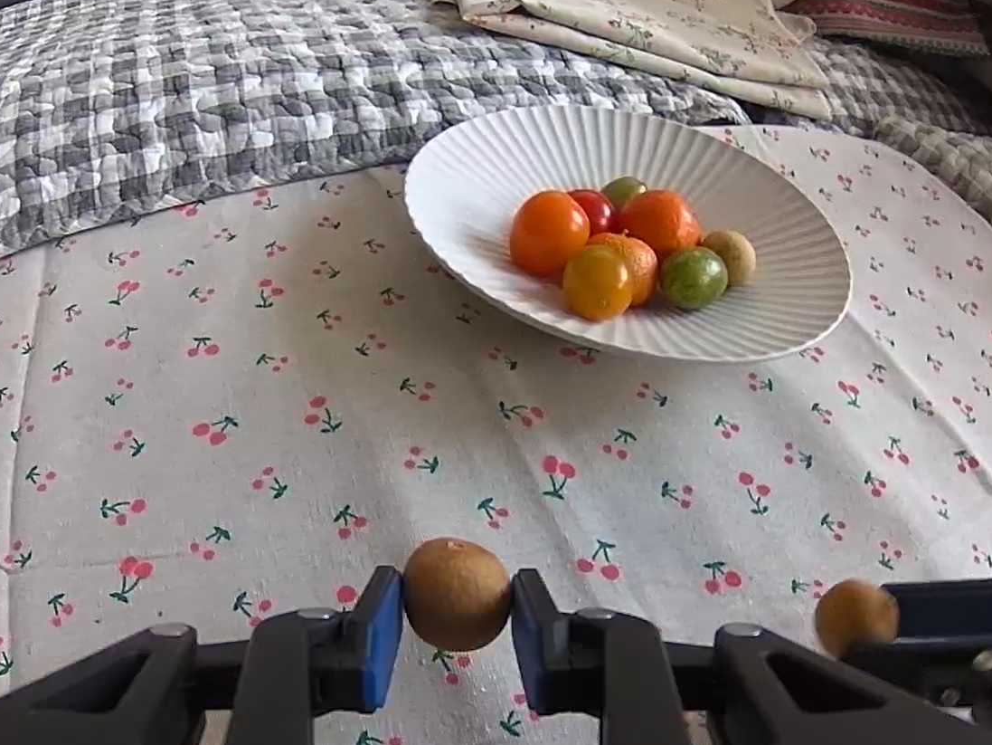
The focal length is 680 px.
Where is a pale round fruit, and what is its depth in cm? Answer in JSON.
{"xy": [458, 586], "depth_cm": 13.7}
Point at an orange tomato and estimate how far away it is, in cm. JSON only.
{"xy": [549, 226], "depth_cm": 27.4}
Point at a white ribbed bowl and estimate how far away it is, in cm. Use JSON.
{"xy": [468, 181], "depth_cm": 32.0}
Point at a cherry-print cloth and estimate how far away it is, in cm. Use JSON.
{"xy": [203, 415], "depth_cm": 25.3}
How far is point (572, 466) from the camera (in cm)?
24.6
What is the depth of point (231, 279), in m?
0.305
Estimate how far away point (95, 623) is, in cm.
19.3
